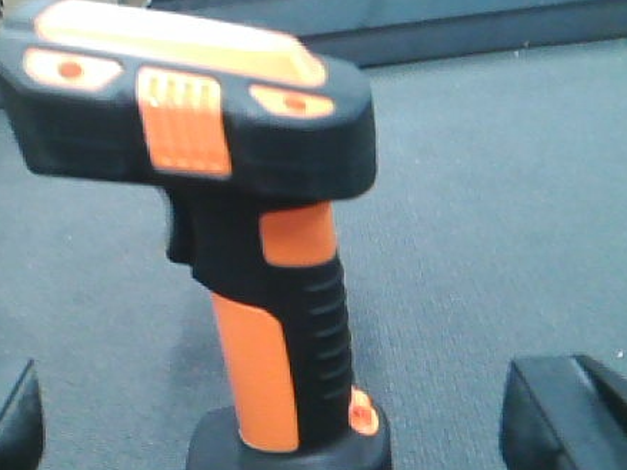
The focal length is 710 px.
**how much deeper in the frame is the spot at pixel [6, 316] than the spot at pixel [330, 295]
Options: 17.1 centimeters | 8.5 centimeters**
17.1 centimeters

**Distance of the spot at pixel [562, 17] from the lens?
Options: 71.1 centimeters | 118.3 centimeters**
71.1 centimeters

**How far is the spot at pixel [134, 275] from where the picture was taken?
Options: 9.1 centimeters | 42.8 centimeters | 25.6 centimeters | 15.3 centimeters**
42.8 centimeters

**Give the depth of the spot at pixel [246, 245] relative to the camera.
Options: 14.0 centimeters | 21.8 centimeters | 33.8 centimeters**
21.8 centimeters

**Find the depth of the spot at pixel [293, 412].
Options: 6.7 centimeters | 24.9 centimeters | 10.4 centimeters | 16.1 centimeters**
24.9 centimeters

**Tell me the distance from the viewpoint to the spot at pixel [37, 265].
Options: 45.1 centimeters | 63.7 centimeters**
45.1 centimeters

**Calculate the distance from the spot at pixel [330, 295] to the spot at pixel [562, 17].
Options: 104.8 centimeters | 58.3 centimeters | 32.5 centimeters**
58.3 centimeters

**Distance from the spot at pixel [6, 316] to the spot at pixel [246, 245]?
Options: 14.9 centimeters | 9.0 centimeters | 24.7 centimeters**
24.7 centimeters

